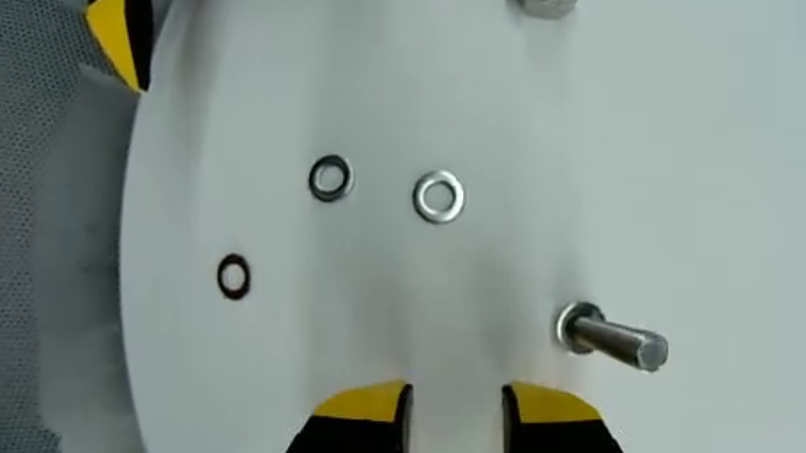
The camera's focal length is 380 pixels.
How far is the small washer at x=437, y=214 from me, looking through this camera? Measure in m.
0.138 m
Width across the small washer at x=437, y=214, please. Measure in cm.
1.8 cm
